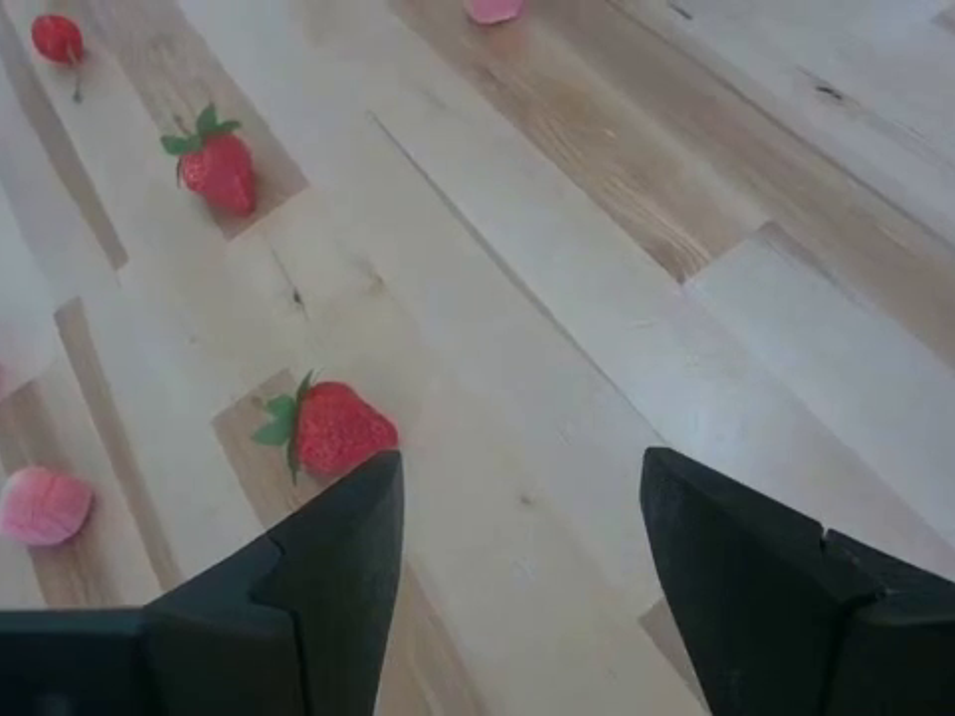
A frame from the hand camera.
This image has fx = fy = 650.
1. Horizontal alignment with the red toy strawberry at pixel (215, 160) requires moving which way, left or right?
Left.
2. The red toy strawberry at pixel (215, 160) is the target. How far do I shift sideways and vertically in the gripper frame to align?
121 mm left, 40 mm up.
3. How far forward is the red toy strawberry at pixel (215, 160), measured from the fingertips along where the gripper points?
200 mm.
